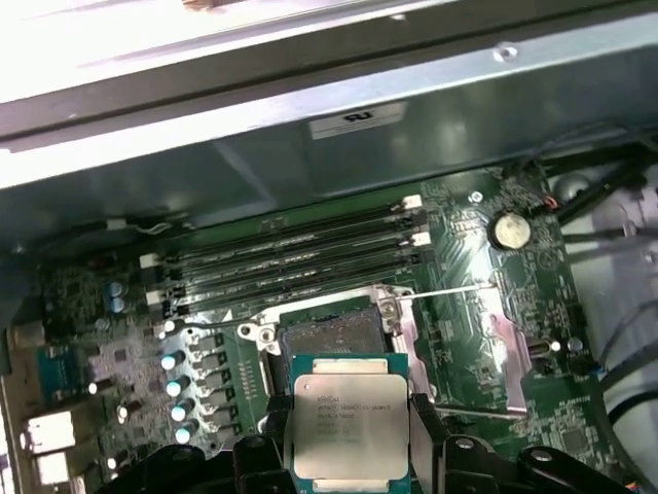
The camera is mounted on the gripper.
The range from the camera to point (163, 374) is 23.4cm.
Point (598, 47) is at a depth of 8.8cm.
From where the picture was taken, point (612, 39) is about 8.8cm away.
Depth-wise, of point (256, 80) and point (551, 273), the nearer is point (256, 80).
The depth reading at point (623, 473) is 22.4cm.
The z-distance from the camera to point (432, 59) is 8.9cm.
